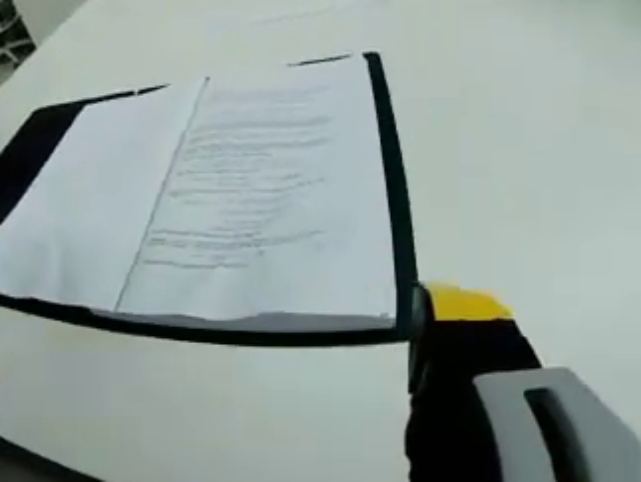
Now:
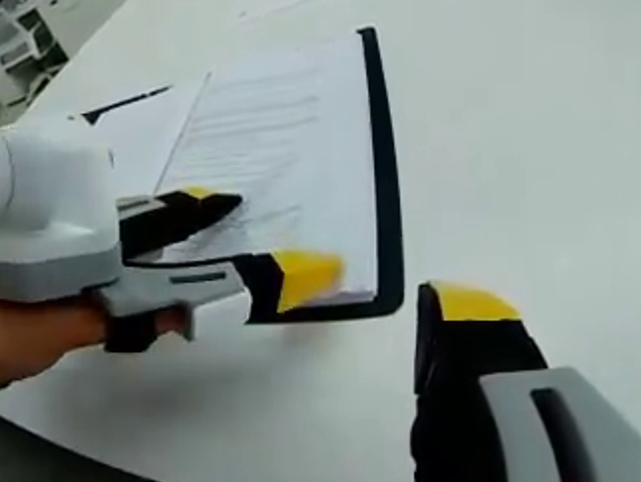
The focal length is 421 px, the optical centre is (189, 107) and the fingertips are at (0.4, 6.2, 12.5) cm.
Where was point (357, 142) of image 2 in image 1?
[370, 169]
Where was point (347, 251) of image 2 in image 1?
[365, 278]
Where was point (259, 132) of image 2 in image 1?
[267, 149]
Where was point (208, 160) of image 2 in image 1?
[213, 173]
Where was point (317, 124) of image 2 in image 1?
[327, 147]
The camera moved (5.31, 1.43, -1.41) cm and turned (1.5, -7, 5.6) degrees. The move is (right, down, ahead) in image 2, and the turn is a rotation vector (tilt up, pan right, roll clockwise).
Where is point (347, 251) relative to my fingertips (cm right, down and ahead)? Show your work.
In image 1: (365, 278)
Lens distortion: too large to triangulate
Estimated depth ≈ 22.0 cm
Right of the camera ≈ 9.1 cm
Down from the camera ≈ 8.3 cm
From the fingertips = (right, down, depth) − fingertips = (9.1, 8.3, 22.0) − (0.4, 6.2, 12.5) = (8.7, 2.1, 9.5) cm
Between the fingers? no
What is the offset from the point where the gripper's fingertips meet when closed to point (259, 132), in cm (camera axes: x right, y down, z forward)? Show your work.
In image 1: (267, 149)
Lens distortion: small
With the camera's turn undone = (267, 149) rotated by (-1.5, 7, -5.6) degrees = (326, 151)
Parallax in x = 326 − 259 = 67 px
Pixels from centre = 326 − 189 = 137 px
Depth = (focal length × move right − pixels from centre × move ahead) / parallax = (421 × 5.31 − 137 × (-1.41)) / 67 = (2235.51 − (-193.17)) / 67 = 2428.68 / 67 = 36.2 cm
Right of the camera = (x − centre x) × depth / focal length = (259 − 189) × 36.2 / 421 = 6.0 cm
Down from the camera = (y − centre y) × depth / focal length = (132 − 107) × 36.2 / 421 = 2.1 cm
From the fingertips = (right, down, depth) − fingertips = (6.0, 2.1, 36.2) − (0.4, 6.2, 12.5) = (5.6, -4.1, 23.7) cm
Between the fingers? no
